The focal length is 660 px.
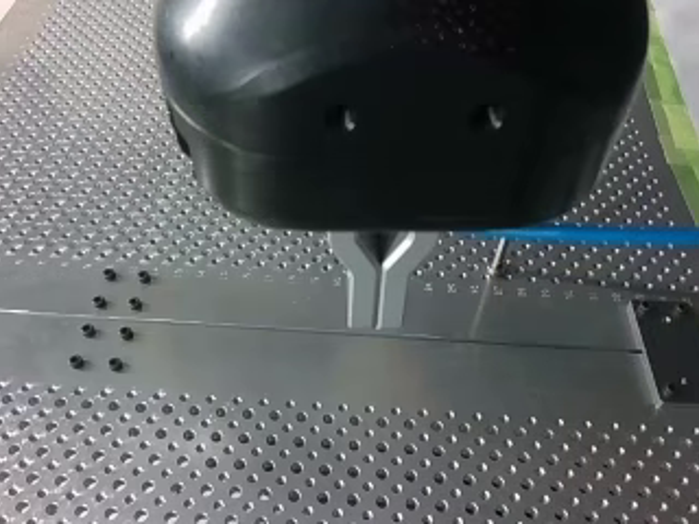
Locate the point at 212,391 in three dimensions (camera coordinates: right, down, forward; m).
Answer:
(-0.104, 0.099, 0.498)

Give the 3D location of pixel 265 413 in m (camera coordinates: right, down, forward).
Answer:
(-0.062, 0.113, 0.487)

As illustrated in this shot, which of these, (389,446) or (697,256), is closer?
(389,446)

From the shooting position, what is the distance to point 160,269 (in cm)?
57.7

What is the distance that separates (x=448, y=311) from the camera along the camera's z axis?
0.562 metres

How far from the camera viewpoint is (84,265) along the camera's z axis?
57.8cm

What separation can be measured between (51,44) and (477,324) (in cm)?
62.4

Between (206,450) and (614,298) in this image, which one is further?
(614,298)

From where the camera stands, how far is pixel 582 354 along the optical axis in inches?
21.17

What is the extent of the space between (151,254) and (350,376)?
0.709ft

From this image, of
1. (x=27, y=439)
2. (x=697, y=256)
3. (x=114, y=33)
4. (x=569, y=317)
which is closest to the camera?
(x=27, y=439)

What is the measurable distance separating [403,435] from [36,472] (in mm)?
258

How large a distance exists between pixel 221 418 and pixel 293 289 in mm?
134

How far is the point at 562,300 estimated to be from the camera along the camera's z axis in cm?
57.4

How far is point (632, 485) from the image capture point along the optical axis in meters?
0.465

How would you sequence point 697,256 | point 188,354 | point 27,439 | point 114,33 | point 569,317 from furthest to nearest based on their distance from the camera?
point 114,33, point 697,256, point 569,317, point 188,354, point 27,439

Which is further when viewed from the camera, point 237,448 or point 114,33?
point 114,33

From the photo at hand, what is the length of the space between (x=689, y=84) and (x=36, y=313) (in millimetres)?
755

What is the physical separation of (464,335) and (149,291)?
26.7 centimetres

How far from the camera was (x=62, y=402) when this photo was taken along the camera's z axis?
48.9cm

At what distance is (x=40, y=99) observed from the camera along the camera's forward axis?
73.8cm

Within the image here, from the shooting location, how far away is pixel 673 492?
0.464 m

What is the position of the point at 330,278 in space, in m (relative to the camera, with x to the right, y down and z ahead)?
(-0.016, 0.014, 0.580)
